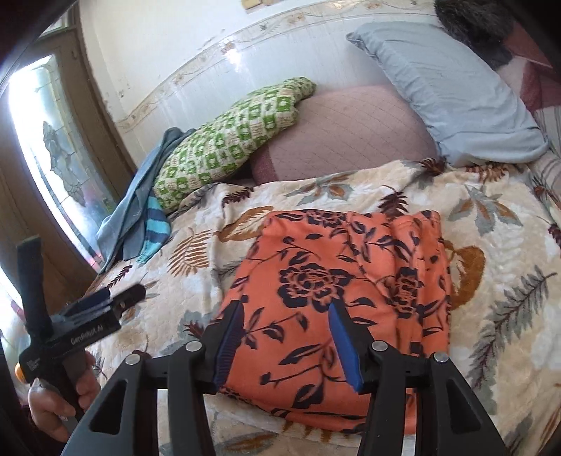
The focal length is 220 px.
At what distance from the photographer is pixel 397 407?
4.4 cm

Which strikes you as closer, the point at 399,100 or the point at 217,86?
the point at 399,100

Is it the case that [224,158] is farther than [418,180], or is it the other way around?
[224,158]

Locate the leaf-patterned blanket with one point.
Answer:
(501, 228)

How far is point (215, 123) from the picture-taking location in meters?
0.56

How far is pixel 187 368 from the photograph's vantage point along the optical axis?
0.06 metres

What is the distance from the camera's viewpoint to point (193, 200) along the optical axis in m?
0.61

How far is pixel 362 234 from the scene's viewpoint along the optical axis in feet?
0.82

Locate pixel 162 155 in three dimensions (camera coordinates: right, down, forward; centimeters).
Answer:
(-42.8, -32.2, 61.8)

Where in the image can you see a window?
[56,147]

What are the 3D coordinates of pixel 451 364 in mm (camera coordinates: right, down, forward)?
(66, 46, 56)

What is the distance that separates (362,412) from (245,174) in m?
0.66

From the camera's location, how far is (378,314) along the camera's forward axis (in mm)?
156

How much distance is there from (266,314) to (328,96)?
60.8 centimetres

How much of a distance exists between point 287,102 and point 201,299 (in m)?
0.47

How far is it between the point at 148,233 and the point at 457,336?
72.9 centimetres

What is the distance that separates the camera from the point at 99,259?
803 millimetres

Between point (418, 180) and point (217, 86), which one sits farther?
point (217, 86)

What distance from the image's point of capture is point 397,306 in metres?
0.17
